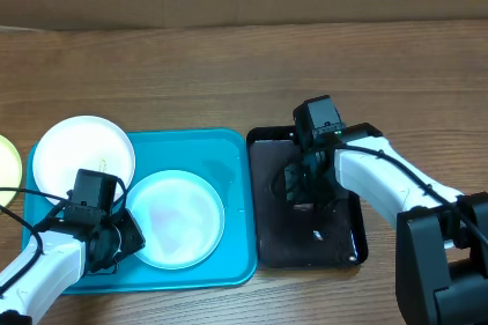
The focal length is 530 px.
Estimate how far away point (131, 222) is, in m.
0.819
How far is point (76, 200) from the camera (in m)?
0.708
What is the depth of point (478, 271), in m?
0.502
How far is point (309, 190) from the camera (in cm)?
83.1
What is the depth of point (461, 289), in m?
0.493
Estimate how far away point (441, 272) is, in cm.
48.7
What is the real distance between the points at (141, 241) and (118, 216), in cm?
5.4
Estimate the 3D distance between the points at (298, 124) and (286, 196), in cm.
12.5
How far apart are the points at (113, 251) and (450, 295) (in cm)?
46.3
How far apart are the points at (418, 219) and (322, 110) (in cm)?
30.3
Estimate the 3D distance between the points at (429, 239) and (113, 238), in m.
0.442
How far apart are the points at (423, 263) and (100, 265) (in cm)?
49.2
